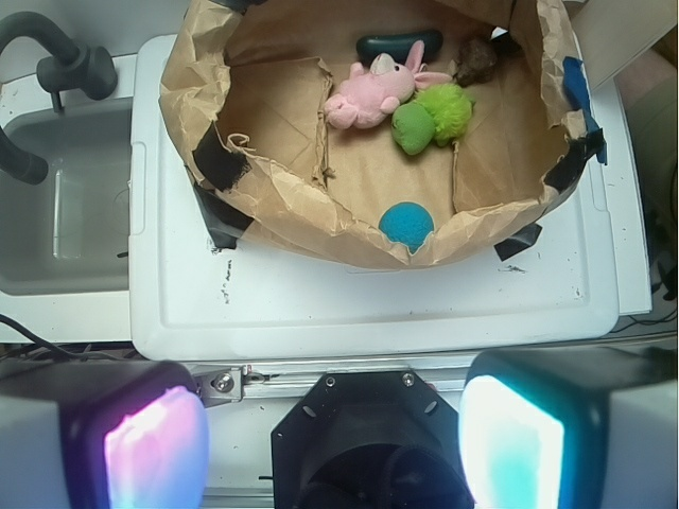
Looking at the picture, what's the actual width of the fuzzy green plush at [437, 116]?
~4.4cm.
Estimate the distance between the camera and the fuzzy green plush at [437, 116].
~26.1cm.
Please tell me how long the fuzzy green plush at [437, 116] is.
~6.4cm.
How much distance lies between the fuzzy green plush at [437, 116] and the dark green cucumber-shaped toy at [371, 45], point to point?
~8.7cm.
